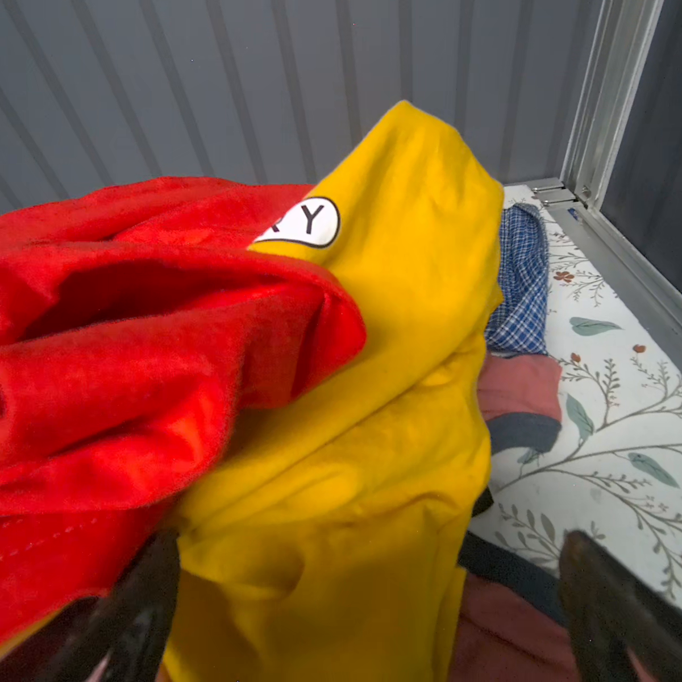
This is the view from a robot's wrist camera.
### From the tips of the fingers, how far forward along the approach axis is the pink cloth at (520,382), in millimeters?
About 119 mm along the axis.

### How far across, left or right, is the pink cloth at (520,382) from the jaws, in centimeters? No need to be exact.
For the pink cloth at (520,382): 9 cm right.

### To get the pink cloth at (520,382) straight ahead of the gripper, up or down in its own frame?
It's down in the gripper's frame.

